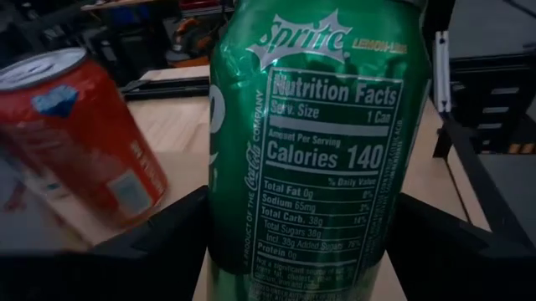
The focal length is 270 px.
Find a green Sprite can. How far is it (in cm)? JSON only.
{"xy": [321, 63], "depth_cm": 6.4}
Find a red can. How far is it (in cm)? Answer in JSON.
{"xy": [68, 124], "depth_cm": 15.3}
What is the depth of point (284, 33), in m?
0.07
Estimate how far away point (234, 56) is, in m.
0.07
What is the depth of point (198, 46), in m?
2.11
